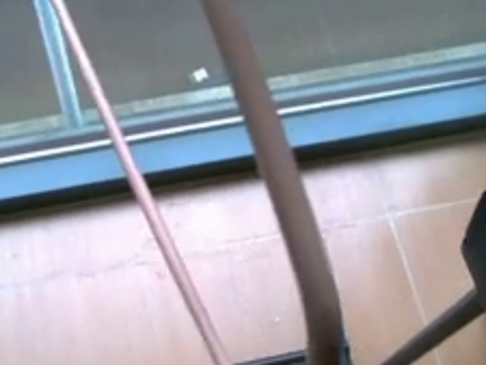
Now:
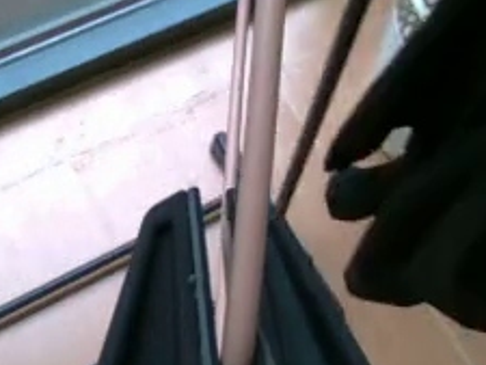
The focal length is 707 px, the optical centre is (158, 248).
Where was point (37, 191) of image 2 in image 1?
[114, 287]
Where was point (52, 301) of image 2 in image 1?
out of view
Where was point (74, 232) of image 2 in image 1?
[139, 342]
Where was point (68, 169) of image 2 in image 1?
[151, 272]
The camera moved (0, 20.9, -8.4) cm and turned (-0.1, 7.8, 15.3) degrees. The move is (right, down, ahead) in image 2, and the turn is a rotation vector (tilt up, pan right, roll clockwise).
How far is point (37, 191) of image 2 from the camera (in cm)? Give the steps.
Same point in image 1: (114, 287)
Lens distortion: small
Without the rotation = (114, 287) rotated by (0.1, -7.8, -15.3) degrees = (29, 310)
Parallax in y = 310 − 191 = 119 px
Pixels from centre = 310 − 248 = 62 px
Depth = (focal length × move down − pixels from centre × move ahead) / parallax = (707 × 20.9 − 62 × (-8.4)) / 119 = (14776.3 − (-520.8)) / 119 = 15297.1 / 119 = 128.5 cm
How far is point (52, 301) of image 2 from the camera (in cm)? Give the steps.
Same point in image 1: out of view, so can't triangulate
Depth ≈ 120.4 cm
